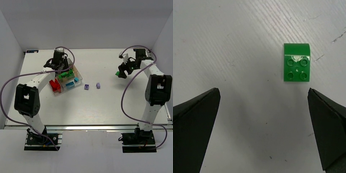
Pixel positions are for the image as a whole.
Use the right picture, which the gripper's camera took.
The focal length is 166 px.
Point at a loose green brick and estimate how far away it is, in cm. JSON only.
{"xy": [296, 62], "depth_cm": 19.9}
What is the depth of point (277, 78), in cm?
22.2
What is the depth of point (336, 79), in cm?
21.8
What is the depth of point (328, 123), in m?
0.098
